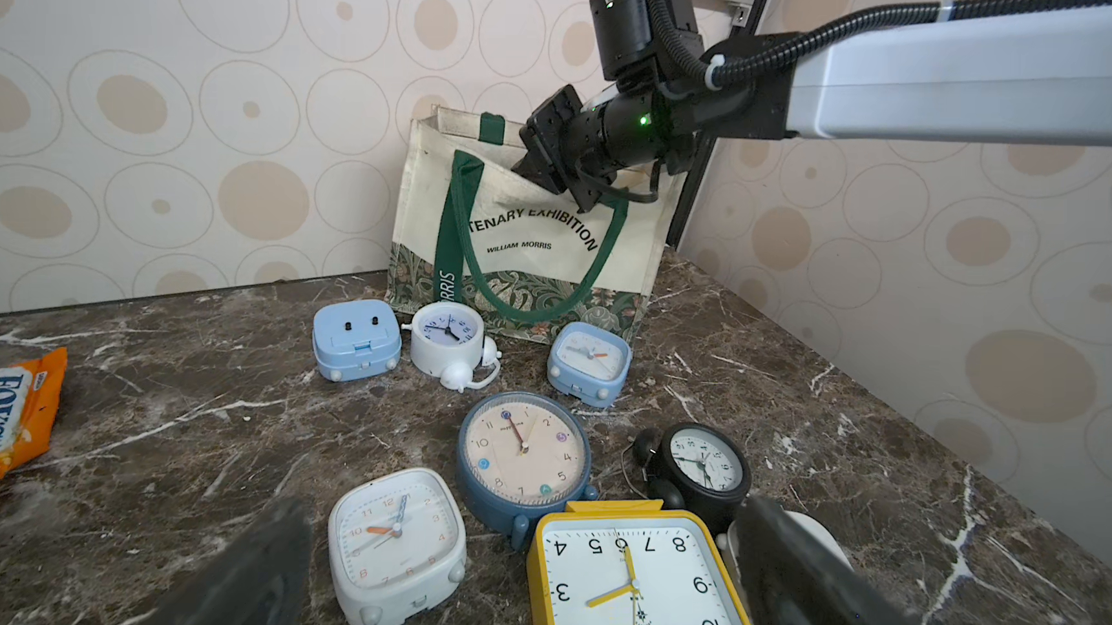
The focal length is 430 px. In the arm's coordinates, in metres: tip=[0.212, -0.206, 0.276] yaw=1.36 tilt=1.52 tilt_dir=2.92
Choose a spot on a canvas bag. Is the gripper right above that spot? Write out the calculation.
Canvas bag: pixel (530, 239)
Spot straight below the gripper: below the image
Gap right in the image ≈ 0.032 m
Gap up in the image ≈ 0.399 m
Image right, in the arm's axes = (cos(yaw), sin(yaw)) = (cos(1.36), sin(1.36)) = (0.209, 0.978)
Image up, in the arm's axes = (-sin(yaw), cos(yaw)) = (-0.978, 0.209)
Move = gap right * image right + gap up * image up = 0.032 * (0.209, 0.978) + 0.399 * (-0.978, 0.209) = (-0.384, 0.115) m
Goal = tip + move = (0.212, -0.206) + (-0.384, 0.115) = (-0.172, -0.091) m
Length of the move = sqrt((-0.384)^2 + 0.115^2) = 0.401 m
Lined up (within 0.02 m)? 0.401 >= 0.02, so no
